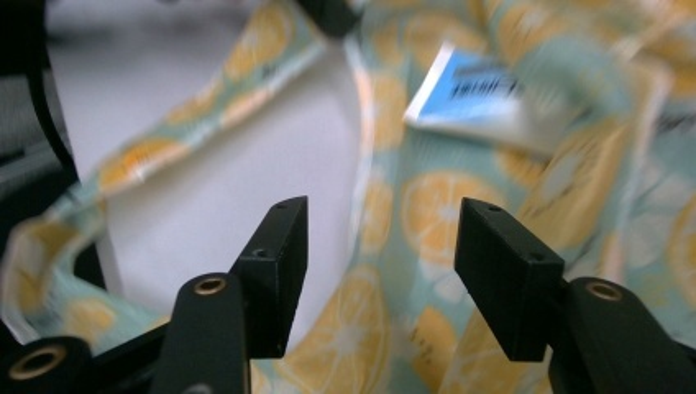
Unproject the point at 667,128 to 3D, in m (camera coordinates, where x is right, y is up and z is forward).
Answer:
(0.155, 0.033, 0.172)

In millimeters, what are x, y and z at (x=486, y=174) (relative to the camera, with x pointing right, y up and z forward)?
(67, 10, 171)

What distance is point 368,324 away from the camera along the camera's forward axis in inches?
5.60

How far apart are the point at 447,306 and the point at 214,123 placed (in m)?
0.160

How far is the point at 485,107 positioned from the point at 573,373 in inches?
5.90

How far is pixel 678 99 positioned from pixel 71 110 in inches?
13.83

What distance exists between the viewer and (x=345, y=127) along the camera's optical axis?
0.652ft

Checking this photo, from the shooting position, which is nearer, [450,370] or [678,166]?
[450,370]

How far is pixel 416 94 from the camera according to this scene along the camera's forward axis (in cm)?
19.1

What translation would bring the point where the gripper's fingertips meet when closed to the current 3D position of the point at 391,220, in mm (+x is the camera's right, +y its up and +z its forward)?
(11, -5, 52)

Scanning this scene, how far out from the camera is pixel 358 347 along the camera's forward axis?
0.456ft

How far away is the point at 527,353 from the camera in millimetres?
72

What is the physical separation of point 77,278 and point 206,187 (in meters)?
0.071

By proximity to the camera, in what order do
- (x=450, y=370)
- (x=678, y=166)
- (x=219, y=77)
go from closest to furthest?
(x=450, y=370)
(x=678, y=166)
(x=219, y=77)

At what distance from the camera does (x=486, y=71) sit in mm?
195

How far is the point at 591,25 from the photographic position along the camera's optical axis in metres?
0.208

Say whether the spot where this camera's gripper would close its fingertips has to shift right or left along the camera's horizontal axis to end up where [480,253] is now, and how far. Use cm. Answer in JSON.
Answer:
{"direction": "right", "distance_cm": 2.4}

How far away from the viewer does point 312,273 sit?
15.7 centimetres

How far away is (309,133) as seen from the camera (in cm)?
19.9

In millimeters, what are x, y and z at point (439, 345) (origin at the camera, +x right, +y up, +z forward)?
(35, -57, 137)

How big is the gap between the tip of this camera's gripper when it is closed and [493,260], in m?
0.040

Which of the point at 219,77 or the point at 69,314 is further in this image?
the point at 219,77

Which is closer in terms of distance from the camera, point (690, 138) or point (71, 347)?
point (71, 347)

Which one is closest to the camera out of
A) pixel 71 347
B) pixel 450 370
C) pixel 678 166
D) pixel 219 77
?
pixel 71 347

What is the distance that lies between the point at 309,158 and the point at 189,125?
3.05 inches

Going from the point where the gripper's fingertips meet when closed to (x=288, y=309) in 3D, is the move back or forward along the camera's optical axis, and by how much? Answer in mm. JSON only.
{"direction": "back", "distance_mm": 35}

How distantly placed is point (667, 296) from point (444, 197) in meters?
0.091
